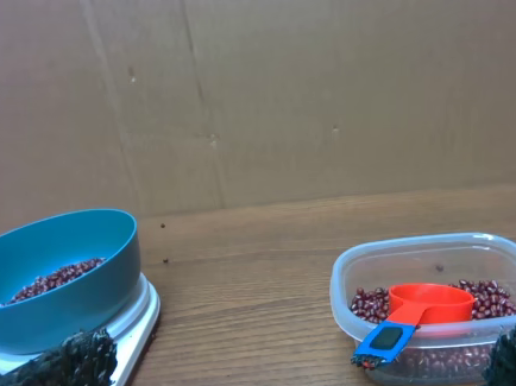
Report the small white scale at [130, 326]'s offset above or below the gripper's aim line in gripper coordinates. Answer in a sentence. The gripper should go 17.1 cm down.
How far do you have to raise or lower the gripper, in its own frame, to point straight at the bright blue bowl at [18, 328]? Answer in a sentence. Move 12.6 cm down.
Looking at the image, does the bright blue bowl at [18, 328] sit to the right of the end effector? no
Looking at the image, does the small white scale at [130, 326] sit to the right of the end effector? no
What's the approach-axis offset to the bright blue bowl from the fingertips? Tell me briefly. About 14.9 cm, forward only.
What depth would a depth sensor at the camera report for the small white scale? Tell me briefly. Estimated at 35.3 cm.
